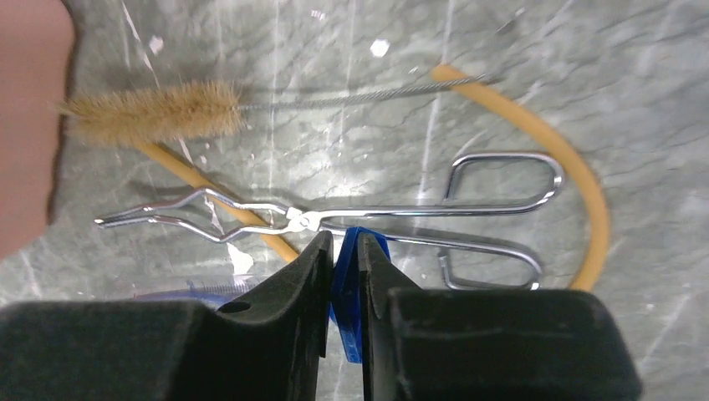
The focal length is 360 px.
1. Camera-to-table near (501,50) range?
The depth is 143 millimeters.
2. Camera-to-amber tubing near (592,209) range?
The depth is 157 millimeters.
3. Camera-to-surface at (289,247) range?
The depth is 207 millimeters.
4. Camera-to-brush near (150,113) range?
The depth is 172 millimeters.
